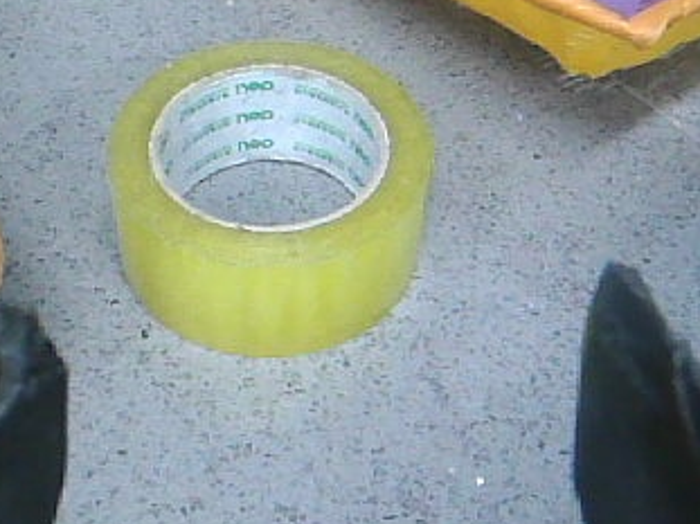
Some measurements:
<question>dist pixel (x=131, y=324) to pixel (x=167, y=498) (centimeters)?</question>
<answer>Just about 6.7 centimeters.</answer>
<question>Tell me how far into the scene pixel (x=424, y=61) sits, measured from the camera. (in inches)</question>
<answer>Its depth is about 18.8 inches.</answer>
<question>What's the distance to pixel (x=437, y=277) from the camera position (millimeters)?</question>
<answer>405 millimeters or so.</answer>
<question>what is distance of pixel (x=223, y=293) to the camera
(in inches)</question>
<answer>14.0 inches from the camera.</answer>
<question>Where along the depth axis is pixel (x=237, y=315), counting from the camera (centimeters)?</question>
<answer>The camera is 36.2 centimeters from pixel (x=237, y=315).</answer>
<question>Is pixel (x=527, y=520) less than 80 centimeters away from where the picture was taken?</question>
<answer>yes</answer>
